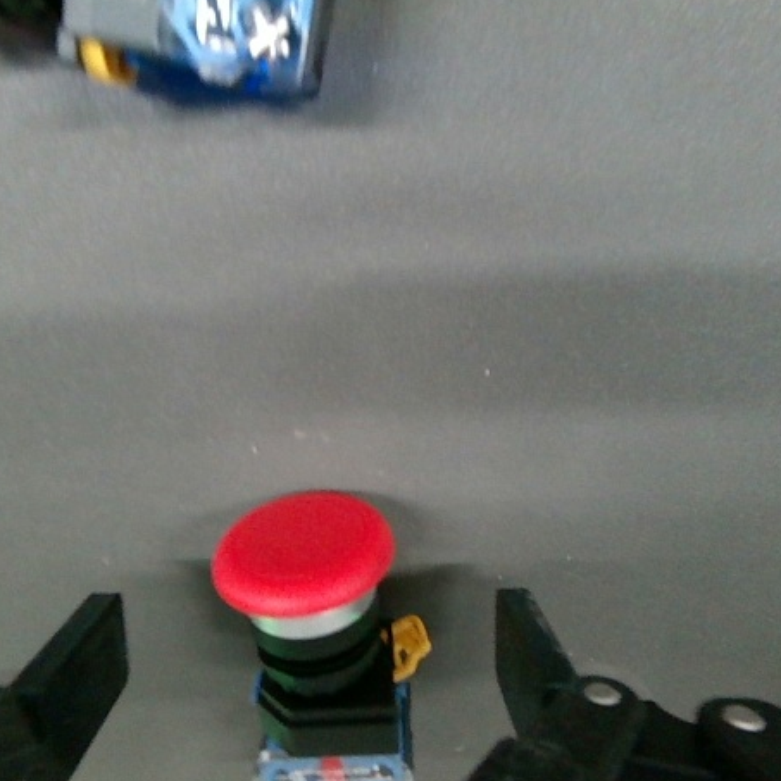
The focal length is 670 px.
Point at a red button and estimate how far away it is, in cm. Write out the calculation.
Pixel: (306, 554)
Endpoints: (213, 579), (391, 530)
Span in pixels = sqrt((391 - 213)^2 + (579 - 530)^2) = 185 px
Real span ≈ 3.9 cm
Depth = focal length * real span / span in pixels = 670 * 3.9 / 185 = 14.1 cm
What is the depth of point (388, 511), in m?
0.162
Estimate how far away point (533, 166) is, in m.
0.134
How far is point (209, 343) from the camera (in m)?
0.150
